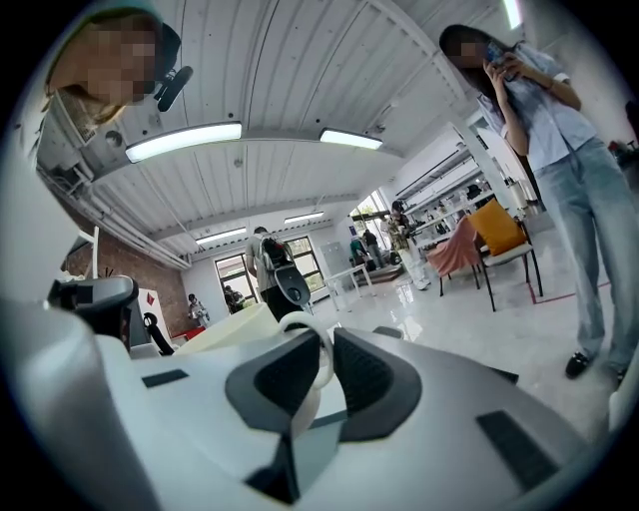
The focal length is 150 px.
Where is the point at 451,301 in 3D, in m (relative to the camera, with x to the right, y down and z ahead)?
(1.572, 0.590, 1.498)

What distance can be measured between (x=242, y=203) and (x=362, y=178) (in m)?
3.23

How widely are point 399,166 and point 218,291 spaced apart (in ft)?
21.12

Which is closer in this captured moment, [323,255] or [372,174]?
[372,174]

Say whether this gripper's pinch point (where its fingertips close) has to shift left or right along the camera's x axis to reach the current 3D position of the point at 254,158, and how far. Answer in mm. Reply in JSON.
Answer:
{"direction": "left", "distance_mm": 1117}

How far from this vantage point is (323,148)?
2.40 meters

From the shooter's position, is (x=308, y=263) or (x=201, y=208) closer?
(x=201, y=208)

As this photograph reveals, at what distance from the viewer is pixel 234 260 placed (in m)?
4.33

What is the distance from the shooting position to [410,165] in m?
5.10

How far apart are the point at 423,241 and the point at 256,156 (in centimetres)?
370.9

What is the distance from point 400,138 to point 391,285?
3472mm

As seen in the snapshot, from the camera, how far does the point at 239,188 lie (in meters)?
2.52

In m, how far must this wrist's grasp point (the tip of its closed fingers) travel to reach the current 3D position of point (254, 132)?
2.35

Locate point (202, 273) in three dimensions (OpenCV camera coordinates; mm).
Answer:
(-3718, 596, 3829)

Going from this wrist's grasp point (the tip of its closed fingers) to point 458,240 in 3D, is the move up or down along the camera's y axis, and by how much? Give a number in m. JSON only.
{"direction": "up", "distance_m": 0.224}

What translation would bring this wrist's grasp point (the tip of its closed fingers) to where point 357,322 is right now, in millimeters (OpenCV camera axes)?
(549, 1066, 2202)

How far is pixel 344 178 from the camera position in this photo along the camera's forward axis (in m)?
3.65

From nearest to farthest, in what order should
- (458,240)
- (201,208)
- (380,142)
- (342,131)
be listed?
1. (458,240)
2. (342,131)
3. (380,142)
4. (201,208)

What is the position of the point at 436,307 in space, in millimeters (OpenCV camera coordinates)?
(1406, 673, 1583)

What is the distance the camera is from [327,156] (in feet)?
8.70

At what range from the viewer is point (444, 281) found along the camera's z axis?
2136 mm

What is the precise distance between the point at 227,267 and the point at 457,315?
5.34 metres

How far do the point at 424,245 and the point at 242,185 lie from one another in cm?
394.3

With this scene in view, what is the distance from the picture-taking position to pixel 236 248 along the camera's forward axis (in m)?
4.41

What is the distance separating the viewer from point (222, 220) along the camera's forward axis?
9.701 feet

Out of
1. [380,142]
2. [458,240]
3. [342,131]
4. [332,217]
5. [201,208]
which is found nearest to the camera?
[458,240]

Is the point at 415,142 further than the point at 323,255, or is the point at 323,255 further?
the point at 323,255
